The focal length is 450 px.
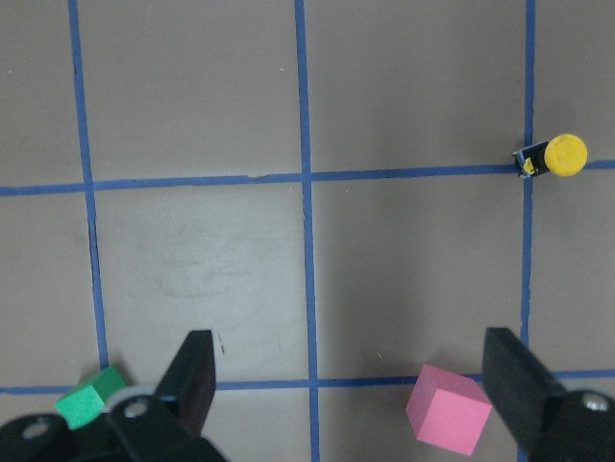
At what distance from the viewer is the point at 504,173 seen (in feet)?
1.581

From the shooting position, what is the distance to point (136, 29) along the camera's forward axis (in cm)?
46.7

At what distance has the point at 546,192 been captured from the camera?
48.4 cm

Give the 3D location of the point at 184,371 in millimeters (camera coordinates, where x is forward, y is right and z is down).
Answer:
(117, -34, 37)

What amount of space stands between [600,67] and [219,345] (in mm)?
506

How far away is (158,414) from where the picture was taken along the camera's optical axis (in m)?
0.099

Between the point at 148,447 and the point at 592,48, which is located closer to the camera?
the point at 148,447

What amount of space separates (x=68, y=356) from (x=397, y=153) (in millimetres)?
432

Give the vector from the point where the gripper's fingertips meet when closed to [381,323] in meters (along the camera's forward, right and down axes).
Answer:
(0.343, 0.062, 0.067)

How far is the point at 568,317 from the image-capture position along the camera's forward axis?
1.639 ft

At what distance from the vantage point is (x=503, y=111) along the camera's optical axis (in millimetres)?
474

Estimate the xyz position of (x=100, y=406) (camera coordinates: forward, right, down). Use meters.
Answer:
(0.468, -0.225, 0.185)

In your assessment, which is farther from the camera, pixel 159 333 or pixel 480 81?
pixel 159 333

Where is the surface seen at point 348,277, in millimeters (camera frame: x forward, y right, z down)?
(496, 36, 53)

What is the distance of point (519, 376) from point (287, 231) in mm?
384

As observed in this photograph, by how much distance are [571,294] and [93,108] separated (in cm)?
55.7

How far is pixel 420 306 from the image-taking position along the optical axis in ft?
1.638

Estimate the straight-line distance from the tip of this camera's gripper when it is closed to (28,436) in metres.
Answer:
0.098

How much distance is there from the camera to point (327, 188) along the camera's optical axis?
485 mm

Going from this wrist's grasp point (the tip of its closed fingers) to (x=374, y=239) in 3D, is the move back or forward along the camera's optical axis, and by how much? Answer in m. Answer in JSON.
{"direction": "forward", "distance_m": 0.332}

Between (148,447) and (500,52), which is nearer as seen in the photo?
(148,447)

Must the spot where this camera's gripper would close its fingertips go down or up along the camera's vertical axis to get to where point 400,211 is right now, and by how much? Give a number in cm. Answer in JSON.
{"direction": "up", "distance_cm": 5.8}

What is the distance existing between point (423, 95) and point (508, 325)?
270 millimetres

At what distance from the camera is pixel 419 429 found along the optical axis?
0.453m

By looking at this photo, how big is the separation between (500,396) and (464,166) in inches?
15.15
